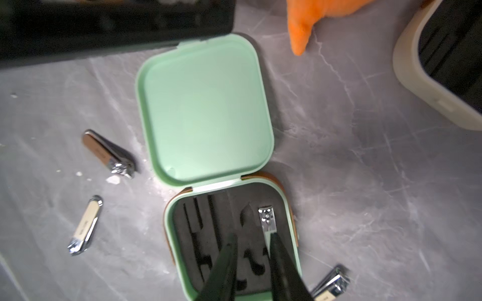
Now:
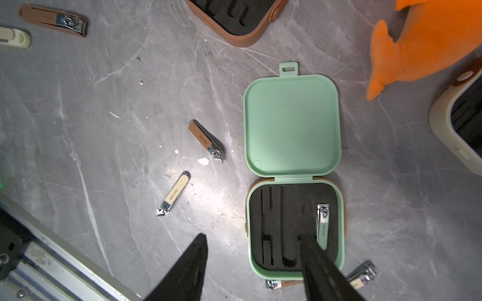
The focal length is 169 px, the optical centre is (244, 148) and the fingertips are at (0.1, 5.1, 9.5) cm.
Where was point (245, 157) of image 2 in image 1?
[153, 167]
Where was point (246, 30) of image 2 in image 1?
out of view
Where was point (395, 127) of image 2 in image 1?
[348, 87]
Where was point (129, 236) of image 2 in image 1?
[52, 282]
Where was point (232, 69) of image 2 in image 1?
[120, 53]
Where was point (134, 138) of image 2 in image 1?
[25, 167]
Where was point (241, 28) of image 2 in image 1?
out of view
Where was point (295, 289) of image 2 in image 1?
out of view
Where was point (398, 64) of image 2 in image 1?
out of view
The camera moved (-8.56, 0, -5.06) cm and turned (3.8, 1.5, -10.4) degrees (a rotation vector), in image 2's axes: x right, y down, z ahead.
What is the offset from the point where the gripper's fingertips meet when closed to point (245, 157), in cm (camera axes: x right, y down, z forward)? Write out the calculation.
Match in image 1: (153, 167)
Lens distortion: small
Corrected for the turn = (153, 167) rotated by (-3.8, -1.5, 10.4) degrees = (144, 161)
Parallax in x = 144 - 245 = -101 px
Pixels from centre = 144 - 244 = -100 px
Depth = (focal length * move right - pixels from centre * move ahead) / parallax = (169 * (-8.56) - (-100) * (-5.06)) / (-101) = (-1446.64 - 506) / (-101) = -1952.64 / (-101) = 19.3 cm
Right of the camera = (x - centre x) * depth / focal length = (245 - 244) * 19.3 / 169 = 0.1 cm
Down from the camera = (y - centre y) * depth / focal length = (157 - 148) * 19.3 / 169 = 1.0 cm
From the fingertips = (right, down, depth) - fingertips = (0.1, 1.0, 19.3) - (0.1, 5.1, 9.5) = (0.0, -4.1, 9.8) cm
Between the fingers? no
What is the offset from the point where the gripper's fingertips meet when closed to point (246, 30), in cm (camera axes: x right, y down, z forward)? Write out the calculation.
Match in image 1: out of view, so can't triangulate
Depth ≈ 18.7 cm
Right of the camera ≈ 0.2 cm
Down from the camera ≈ -12.1 cm
From the fingertips = (right, down, depth) - fingertips = (0.2, -12.1, 18.7) - (0.1, 5.1, 9.5) = (0.1, -17.2, 9.2) cm
Between the fingers? no
